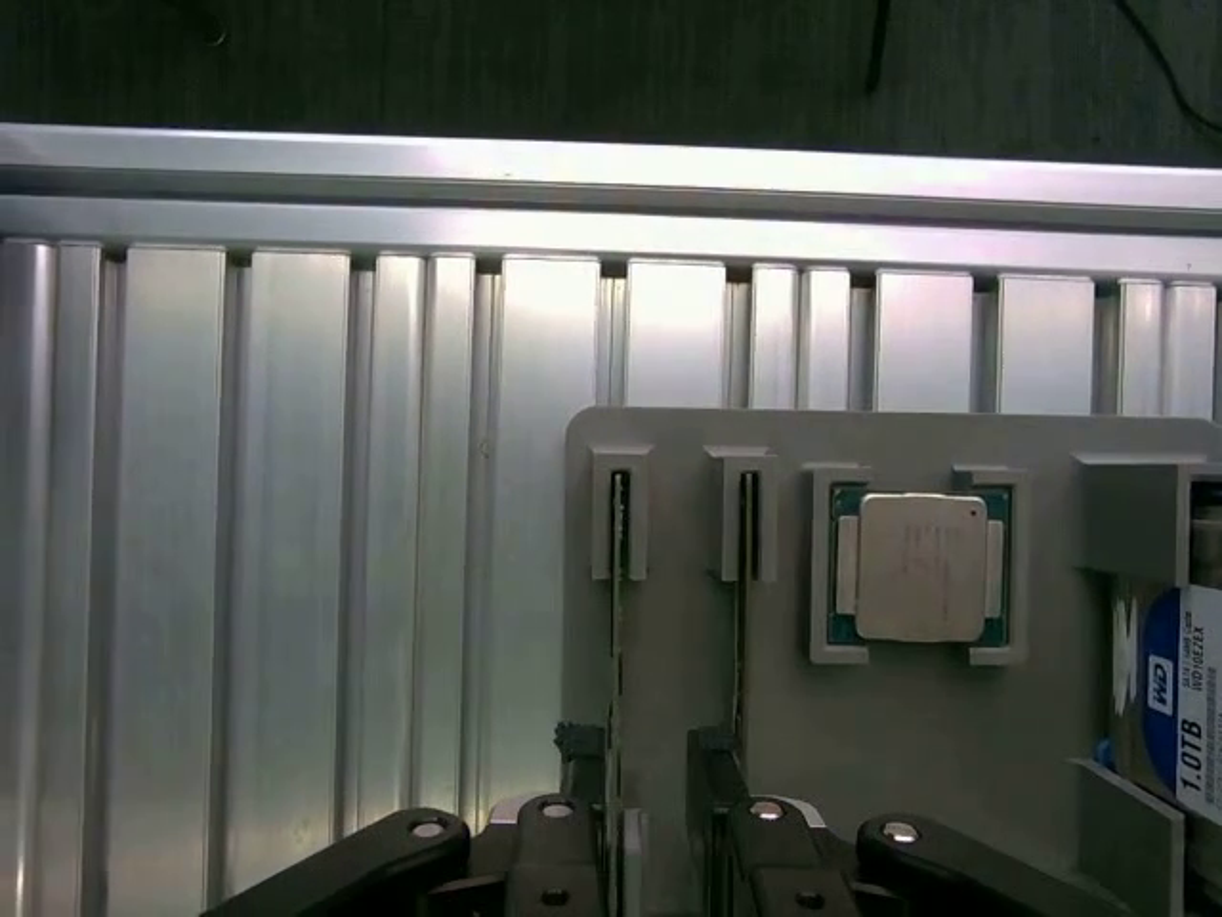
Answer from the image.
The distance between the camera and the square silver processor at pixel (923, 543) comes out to twenty-two centimetres.
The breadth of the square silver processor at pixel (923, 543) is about four centimetres.
